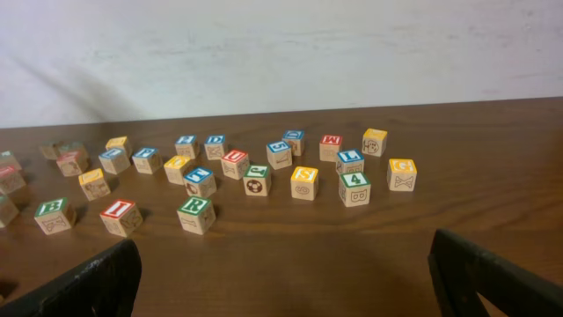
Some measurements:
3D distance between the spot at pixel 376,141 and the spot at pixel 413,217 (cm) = 14.0
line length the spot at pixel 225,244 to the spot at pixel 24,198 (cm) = 34.4
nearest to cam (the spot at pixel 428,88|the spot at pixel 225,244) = spot at pixel 225,244
